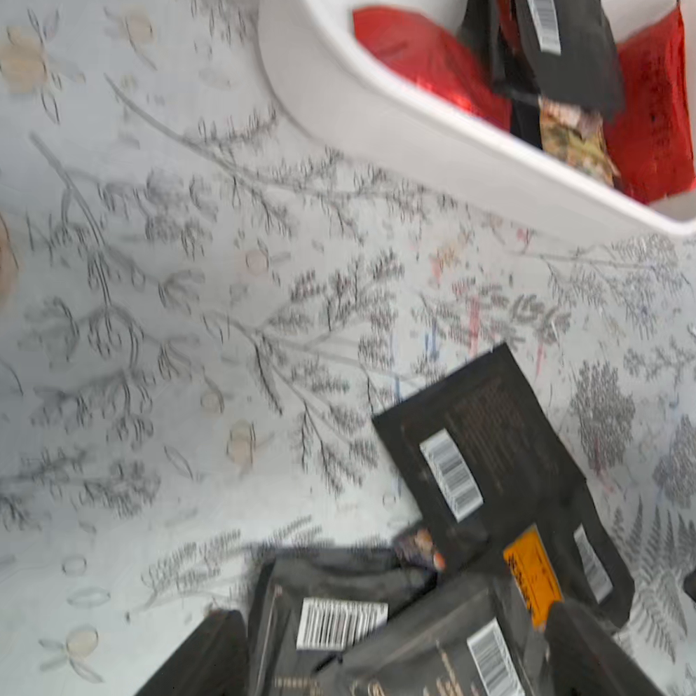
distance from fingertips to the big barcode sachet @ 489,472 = 14.0 cm
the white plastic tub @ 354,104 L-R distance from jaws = 1.2 cm left
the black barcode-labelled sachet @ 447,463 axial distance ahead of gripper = 11.3 cm
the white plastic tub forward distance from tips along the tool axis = 12.7 cm
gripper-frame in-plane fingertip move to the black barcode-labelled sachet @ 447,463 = 2.8 cm right, then 5.1 cm down
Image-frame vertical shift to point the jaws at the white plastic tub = up
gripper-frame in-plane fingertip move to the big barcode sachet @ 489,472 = 4.9 cm right, then 5.9 cm down
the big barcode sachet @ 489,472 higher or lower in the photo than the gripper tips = higher
